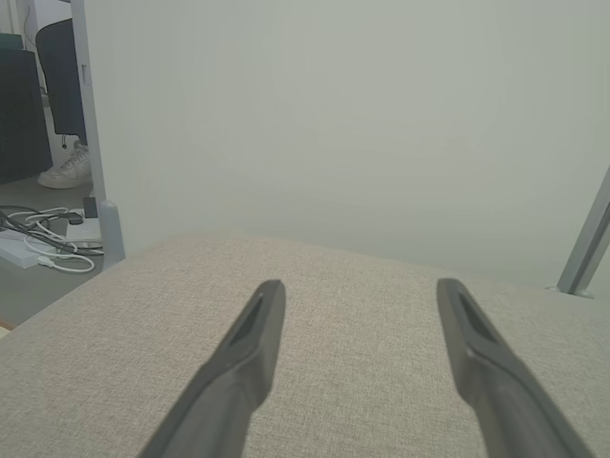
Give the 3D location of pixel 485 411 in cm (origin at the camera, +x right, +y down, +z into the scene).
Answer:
(3.4, 3.5, 6.8)

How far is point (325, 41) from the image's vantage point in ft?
2.146

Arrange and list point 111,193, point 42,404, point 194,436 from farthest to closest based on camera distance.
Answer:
point 111,193, point 42,404, point 194,436

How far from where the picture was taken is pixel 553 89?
0.589 metres

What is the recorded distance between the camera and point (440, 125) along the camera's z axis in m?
0.657

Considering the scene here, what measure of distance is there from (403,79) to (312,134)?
18.9 cm

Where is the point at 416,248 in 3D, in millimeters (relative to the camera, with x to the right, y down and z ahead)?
(223, 42, 756)

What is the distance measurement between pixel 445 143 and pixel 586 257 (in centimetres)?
36.9

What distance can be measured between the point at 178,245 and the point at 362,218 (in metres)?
0.375

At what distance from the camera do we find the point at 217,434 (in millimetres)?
68

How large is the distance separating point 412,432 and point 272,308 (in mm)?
194

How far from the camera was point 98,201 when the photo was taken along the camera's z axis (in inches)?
34.82

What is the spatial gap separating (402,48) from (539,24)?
0.724 ft

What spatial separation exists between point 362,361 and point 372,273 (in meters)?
0.159

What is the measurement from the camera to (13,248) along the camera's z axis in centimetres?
123.5

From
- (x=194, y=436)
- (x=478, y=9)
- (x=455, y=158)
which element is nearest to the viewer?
(x=194, y=436)

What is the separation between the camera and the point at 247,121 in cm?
74.0

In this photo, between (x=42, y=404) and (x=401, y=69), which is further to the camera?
(x=401, y=69)

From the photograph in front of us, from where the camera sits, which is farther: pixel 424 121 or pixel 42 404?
pixel 424 121

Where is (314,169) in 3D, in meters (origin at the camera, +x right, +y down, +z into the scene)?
(0.019, -0.112, 0.744)

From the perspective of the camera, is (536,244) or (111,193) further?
(111,193)

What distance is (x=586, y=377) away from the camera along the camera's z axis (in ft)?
0.918

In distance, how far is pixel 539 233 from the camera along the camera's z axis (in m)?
0.683
